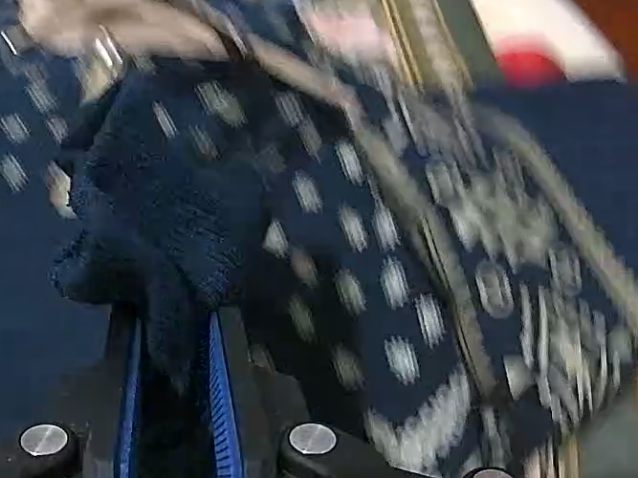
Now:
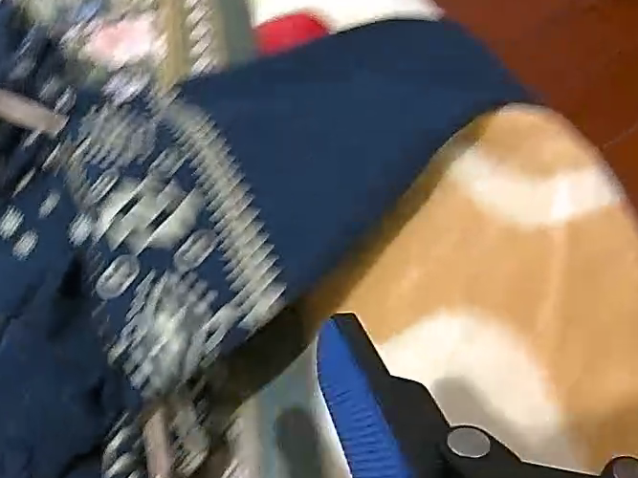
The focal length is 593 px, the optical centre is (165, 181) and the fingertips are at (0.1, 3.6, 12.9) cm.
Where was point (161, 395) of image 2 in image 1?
[575, 425]
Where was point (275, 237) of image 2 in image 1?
[635, 268]
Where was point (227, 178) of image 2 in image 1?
[568, 197]
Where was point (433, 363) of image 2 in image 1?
out of view
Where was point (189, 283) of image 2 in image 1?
[575, 306]
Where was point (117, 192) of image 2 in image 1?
[468, 192]
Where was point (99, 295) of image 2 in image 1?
[486, 311]
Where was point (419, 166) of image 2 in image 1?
out of view
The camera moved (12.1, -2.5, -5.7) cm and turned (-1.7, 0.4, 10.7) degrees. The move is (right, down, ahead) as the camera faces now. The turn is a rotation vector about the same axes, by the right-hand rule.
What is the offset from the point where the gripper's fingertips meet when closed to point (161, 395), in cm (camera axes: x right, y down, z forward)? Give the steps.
Same point in image 1: (575, 425)
Lens distortion: too large to triangulate
Estimated depth ≈ 18.6 cm
Right of the camera ≈ -0.1 cm
Down from the camera ≈ 7.1 cm
From the fingertips = (right, down, depth) - fingertips = (-0.1, 7.1, 18.6) - (0.1, 3.6, 12.9) = (-0.2, 3.5, 5.7) cm
Between the fingers? no
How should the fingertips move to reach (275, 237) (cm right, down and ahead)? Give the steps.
Same point in image 1: (635, 268)
Lens distortion: too large to triangulate
Estimated depth ≈ 21.0 cm
Right of the camera = (x - centre x) × depth / focal length = (275 - 165) × 21.0 / 593 = 3.9 cm
Down from the camera = (y - centre y) × depth / focal length = (237 - 181) × 21.0 / 593 = 2.0 cm
From the fingertips = (right, down, depth) - fingertips = (3.9, 2.0, 21.0) - (0.1, 3.6, 12.9) = (3.8, -1.6, 8.1) cm
Between the fingers? no
